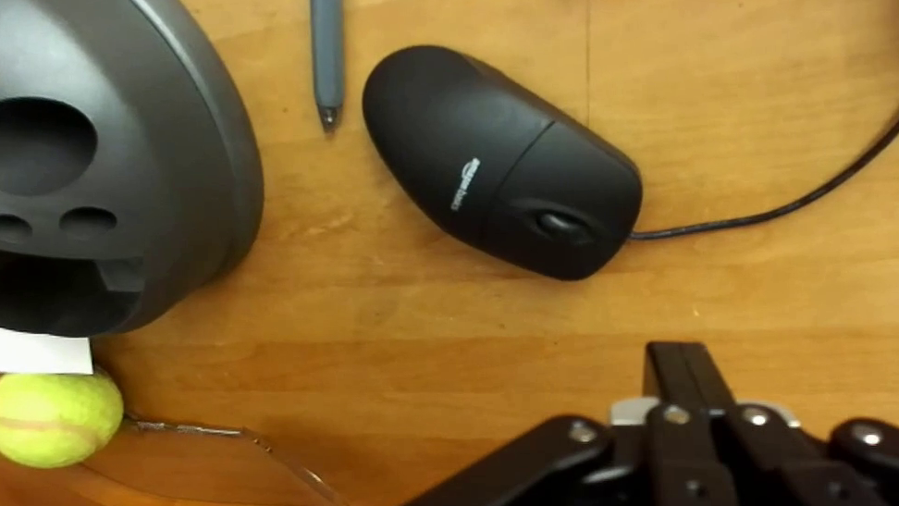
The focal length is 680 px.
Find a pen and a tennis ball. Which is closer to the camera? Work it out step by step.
Pen: at (326, 49), depth ≈ 23.8 cm
Tennis ball: at (54, 419), depth ≈ 36.7 cm
Comparison: 23.8 < 36.7
Closer: pen
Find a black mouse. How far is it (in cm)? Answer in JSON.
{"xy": [504, 159], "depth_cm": 22.2}
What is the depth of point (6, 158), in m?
0.22
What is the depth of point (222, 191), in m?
0.27
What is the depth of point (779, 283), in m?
0.26
